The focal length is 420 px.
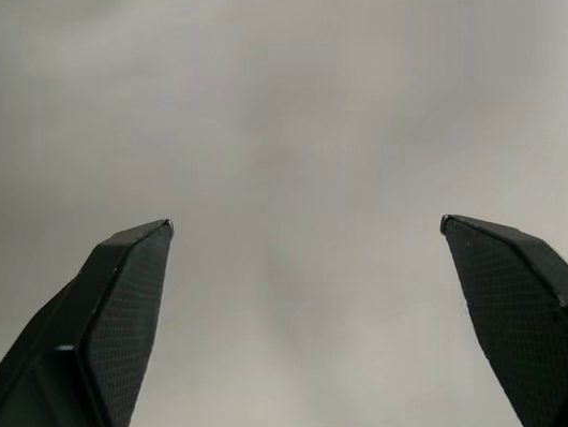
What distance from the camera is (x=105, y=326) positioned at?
0.211ft

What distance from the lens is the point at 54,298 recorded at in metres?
0.065

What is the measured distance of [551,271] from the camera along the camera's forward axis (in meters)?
0.072

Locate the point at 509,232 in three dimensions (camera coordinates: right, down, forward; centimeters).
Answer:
(4.4, 0.4, 8.5)

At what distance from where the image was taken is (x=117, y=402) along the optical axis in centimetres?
6.9

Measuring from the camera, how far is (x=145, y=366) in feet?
0.273

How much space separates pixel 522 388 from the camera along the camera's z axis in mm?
76

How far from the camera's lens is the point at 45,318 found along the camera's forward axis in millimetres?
62

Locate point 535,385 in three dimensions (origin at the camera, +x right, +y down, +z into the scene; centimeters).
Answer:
(4.1, 2.8, 7.3)

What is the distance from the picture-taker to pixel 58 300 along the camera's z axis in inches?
2.53

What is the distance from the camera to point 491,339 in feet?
0.282

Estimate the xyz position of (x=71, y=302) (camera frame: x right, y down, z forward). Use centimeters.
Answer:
(-3.3, 1.4, 6.4)
